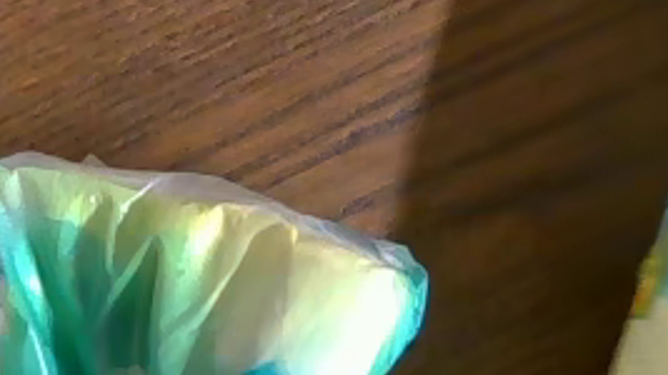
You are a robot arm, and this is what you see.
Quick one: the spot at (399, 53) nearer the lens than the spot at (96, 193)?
no
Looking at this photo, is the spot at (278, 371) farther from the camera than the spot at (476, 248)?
no
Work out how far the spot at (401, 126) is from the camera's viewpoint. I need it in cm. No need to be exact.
13
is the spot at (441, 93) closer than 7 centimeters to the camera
no
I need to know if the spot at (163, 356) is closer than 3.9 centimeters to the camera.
no
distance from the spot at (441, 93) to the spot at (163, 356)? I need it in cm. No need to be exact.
6
